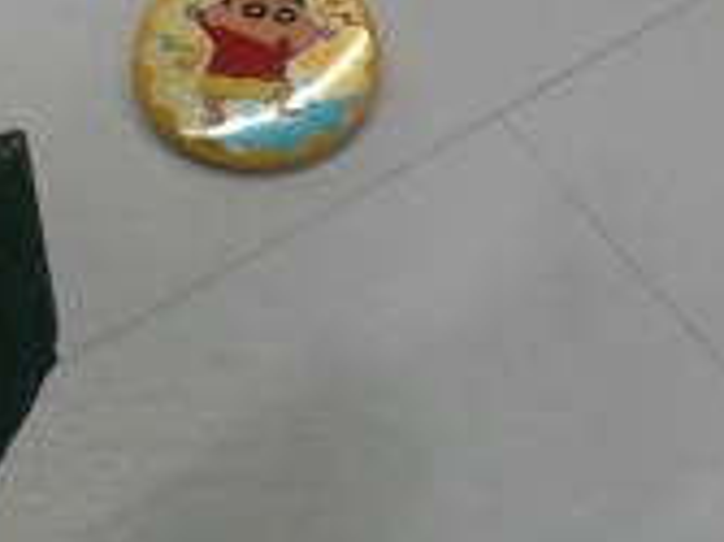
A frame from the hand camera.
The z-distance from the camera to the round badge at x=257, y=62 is 16.4 cm.
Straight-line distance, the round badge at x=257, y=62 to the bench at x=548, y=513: 8.9 cm.
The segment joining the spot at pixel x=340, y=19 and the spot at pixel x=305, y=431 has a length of 7.4 cm.
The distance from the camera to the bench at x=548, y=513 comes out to 13.7 cm.
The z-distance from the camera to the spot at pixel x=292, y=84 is 16.3 cm.
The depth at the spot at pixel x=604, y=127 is 17.0 cm.
